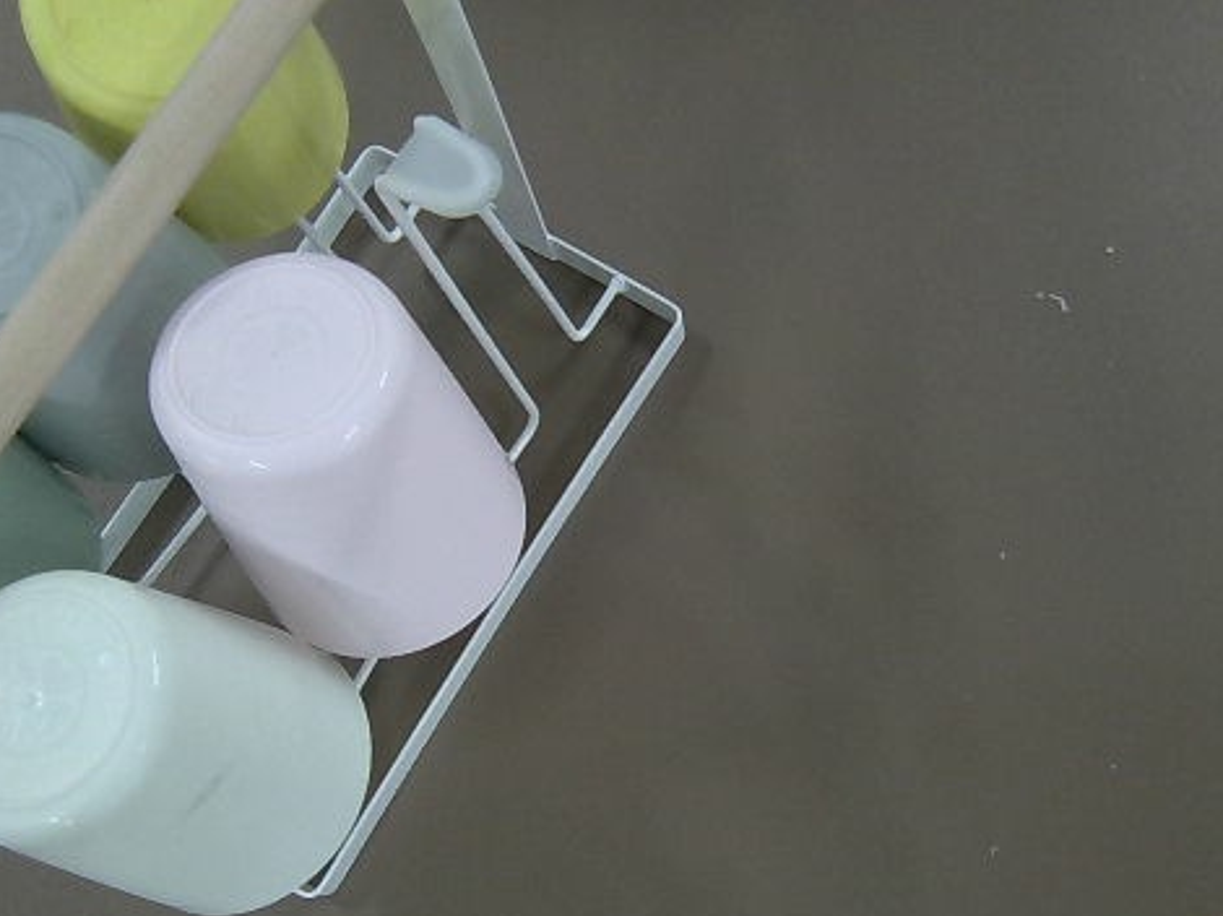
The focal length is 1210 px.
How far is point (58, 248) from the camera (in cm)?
24.9
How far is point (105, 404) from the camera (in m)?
0.30
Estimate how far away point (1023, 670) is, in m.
0.39
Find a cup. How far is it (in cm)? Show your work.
Position in the image: (134, 737)
Edges: (96, 878), (191, 603)
Size in pixels = √((191 - 96)² + (878 - 603)²) = 291 px
Real size ≈ 6.2 cm
Depth = focal length · real size / size in pixels = 1210 · 6.2 / 291 = 25.8 cm
